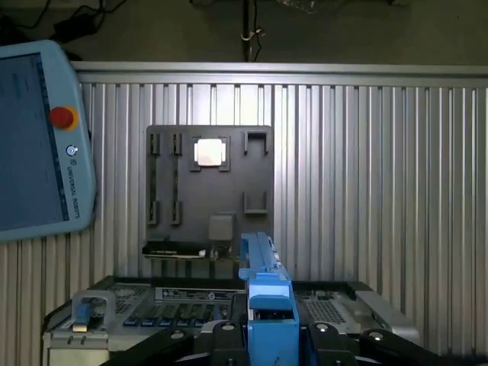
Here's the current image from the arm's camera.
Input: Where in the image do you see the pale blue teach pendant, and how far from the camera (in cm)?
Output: (37, 137), 45.7cm
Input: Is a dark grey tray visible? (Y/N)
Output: Y
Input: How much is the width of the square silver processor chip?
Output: around 4.8cm
